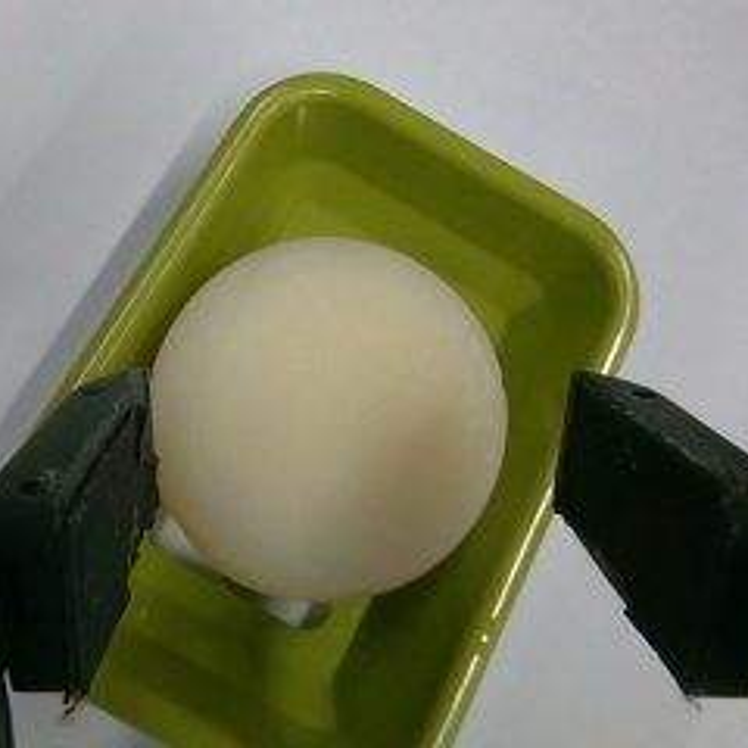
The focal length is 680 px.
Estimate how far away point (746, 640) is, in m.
0.071
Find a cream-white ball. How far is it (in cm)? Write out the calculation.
Location: (328, 397)
Edge pixels: (305, 242), (353, 597)
Size in pixels = sqrt((353 - 305)^2 + (597 - 242)^2) = 358 px
Actual size: about 6.2 cm
Distance from the camera = focal length * actual size / size in pixels = 680 * 6.2 / 358 = 11.8 cm
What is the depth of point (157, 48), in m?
0.173
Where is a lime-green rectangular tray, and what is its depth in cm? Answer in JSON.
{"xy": [335, 163], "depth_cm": 15.3}
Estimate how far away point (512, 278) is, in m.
0.159
